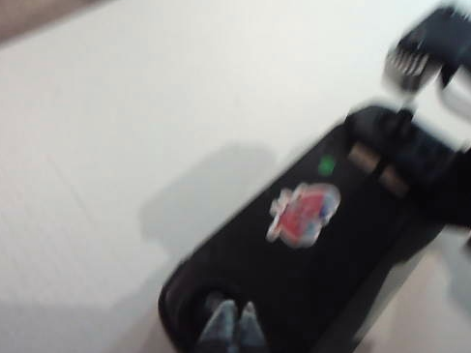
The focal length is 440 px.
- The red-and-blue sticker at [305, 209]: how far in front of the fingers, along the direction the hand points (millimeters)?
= 150
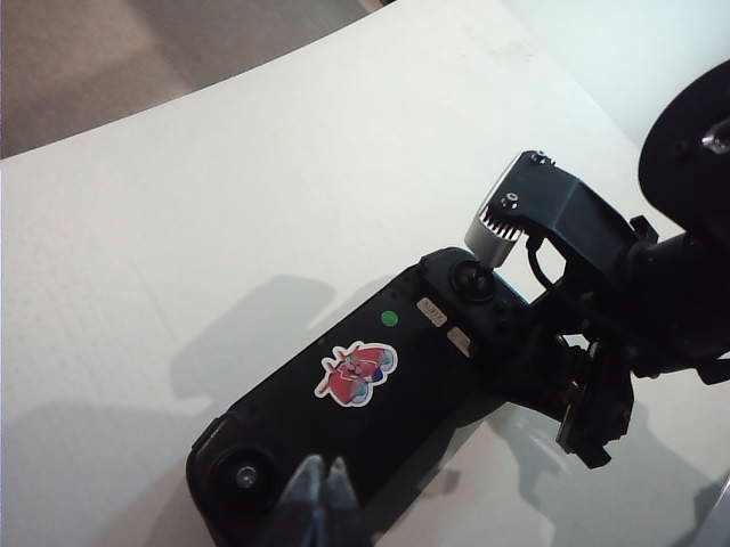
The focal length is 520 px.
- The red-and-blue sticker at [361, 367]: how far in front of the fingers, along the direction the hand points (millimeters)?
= 165
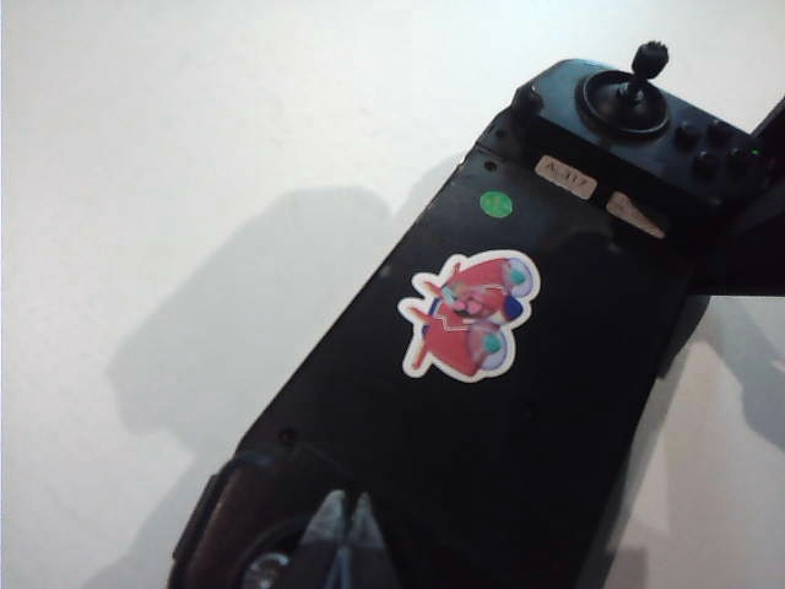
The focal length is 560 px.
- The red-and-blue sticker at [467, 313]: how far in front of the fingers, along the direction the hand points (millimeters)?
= 64
